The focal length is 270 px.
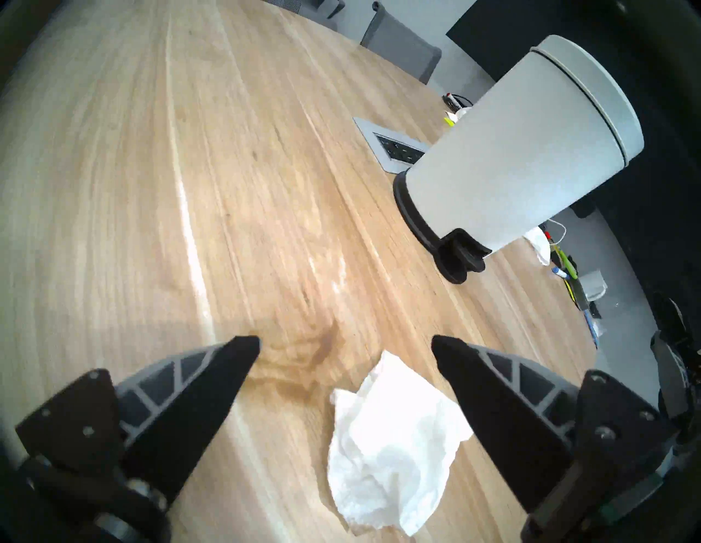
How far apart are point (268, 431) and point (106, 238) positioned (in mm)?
149

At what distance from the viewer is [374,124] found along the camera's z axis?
44.8cm

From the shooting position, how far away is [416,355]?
9.41 inches

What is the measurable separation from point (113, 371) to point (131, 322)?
2.8 centimetres

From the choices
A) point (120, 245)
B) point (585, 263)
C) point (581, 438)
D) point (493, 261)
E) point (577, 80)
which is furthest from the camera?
point (585, 263)

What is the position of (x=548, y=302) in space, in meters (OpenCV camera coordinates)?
(0.446, 0.074, 0.549)

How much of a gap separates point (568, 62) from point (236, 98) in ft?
1.109

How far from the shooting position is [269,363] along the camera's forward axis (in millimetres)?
162

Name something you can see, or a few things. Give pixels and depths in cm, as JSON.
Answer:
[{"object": "grey outlet plate", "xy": [394, 147], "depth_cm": 44.7}]

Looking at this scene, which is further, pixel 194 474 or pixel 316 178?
pixel 316 178

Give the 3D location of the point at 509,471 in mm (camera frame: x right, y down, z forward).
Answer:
(44, 55, 61)

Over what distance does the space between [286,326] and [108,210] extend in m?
0.139

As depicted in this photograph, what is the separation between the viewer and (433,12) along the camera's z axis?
3.977 ft

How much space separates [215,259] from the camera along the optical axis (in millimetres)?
174

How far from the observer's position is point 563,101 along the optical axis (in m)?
0.201

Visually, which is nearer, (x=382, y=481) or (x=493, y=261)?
(x=382, y=481)

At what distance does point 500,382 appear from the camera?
0.071 meters

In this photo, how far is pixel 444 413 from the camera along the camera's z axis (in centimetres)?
20.0
